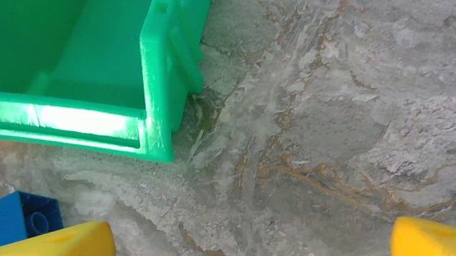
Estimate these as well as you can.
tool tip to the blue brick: 13.1cm.
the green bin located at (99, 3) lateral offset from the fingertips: Left 11.7cm.
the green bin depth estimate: 24.5cm.
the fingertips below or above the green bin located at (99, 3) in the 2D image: Below.
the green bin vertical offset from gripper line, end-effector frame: Up 4.6cm.
